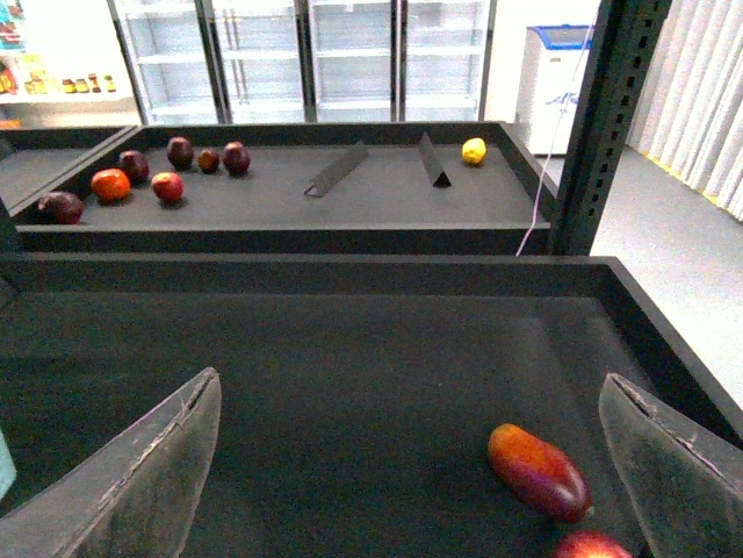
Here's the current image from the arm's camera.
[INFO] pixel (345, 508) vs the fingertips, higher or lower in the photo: lower
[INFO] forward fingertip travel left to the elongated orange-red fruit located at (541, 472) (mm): 241
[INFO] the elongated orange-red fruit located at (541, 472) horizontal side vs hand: right
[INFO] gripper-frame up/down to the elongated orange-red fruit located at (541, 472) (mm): 338 down
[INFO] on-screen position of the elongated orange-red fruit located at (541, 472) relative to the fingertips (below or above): below
